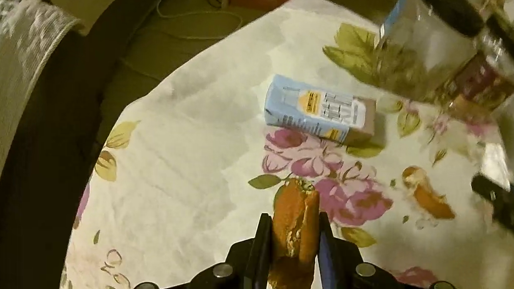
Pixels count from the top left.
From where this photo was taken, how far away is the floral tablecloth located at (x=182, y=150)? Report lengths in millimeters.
244 millimeters from the camera.

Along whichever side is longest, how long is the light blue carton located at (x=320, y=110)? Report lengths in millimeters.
120 millimeters end to end.

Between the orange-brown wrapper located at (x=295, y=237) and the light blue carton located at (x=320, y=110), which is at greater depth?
the light blue carton

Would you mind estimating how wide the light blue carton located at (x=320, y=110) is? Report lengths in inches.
2.0 inches

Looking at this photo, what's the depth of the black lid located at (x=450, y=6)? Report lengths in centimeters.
It's about 19.9 centimeters away.

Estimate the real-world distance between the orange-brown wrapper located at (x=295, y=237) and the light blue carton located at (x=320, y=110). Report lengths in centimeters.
They're about 18.7 centimeters apart.

